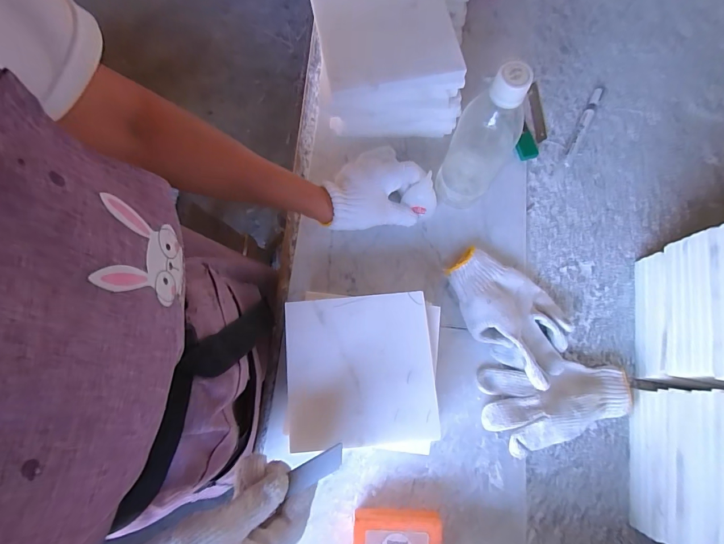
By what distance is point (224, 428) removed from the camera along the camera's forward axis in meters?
0.335

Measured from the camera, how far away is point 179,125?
325 mm

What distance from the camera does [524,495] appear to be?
0.422 meters

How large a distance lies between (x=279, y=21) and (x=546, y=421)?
5.753ft

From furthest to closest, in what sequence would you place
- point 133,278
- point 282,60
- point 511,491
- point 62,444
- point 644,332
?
point 282,60 > point 644,332 > point 511,491 > point 133,278 > point 62,444

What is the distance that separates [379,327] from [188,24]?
178.2cm

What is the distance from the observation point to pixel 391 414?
0.379m

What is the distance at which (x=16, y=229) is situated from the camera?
145 mm

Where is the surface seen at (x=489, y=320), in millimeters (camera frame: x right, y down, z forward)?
(150, 57, 439)

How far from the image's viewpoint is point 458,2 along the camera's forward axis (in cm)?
52.1

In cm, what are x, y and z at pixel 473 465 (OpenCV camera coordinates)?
(12.8, 22.3, 42.9)

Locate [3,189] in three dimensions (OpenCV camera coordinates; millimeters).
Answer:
(-136, -31, 141)

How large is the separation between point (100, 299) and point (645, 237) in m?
0.612

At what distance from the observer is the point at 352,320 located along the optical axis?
402mm

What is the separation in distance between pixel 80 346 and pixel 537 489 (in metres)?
0.478

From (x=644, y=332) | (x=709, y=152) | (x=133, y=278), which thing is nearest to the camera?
(x=133, y=278)

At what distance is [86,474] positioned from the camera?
0.575 ft

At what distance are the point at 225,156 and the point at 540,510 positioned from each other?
0.517 metres

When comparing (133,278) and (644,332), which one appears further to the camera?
(644,332)

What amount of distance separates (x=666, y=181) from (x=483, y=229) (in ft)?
0.924

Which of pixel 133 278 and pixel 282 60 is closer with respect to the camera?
pixel 133 278

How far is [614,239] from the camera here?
0.508 meters

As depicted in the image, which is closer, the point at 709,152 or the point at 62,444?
the point at 62,444
